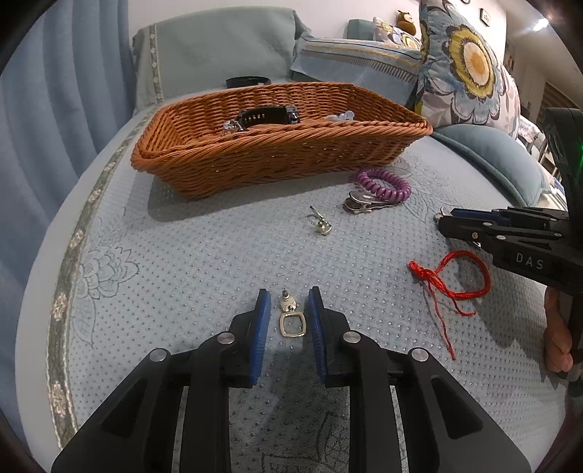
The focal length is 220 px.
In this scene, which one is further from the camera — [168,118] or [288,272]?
[168,118]

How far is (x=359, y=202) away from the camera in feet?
0.550

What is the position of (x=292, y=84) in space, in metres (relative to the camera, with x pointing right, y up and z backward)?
(0.002, 0.225, -0.266)

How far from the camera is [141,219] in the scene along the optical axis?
0.569ft

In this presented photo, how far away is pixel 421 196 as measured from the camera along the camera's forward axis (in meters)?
0.197

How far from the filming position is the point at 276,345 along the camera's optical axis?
0.108 metres

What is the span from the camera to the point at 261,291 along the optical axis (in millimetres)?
119

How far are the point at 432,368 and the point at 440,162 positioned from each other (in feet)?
1.053

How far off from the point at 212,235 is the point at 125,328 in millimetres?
93

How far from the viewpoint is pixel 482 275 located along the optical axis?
0.433 feet

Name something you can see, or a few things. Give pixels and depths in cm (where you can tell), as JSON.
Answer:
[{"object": "square-loop earring", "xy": [290, 320], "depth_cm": 11.8}, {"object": "quilted sofa seat", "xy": [204, 255], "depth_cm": 14.7}, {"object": "red cord bracelet", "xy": [456, 277]}, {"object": "wicker basket", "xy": [284, 160], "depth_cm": 17.8}, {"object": "black bracelet", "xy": [268, 117]}]

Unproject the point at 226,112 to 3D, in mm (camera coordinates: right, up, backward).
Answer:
(-88, 174, -262)

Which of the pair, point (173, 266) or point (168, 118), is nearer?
point (173, 266)

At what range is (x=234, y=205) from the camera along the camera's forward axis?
0.595 feet

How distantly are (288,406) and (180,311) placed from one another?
0.268 feet

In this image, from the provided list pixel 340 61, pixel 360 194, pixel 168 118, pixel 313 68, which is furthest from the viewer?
pixel 313 68

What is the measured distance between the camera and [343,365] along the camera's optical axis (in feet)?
0.215

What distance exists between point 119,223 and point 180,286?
115mm
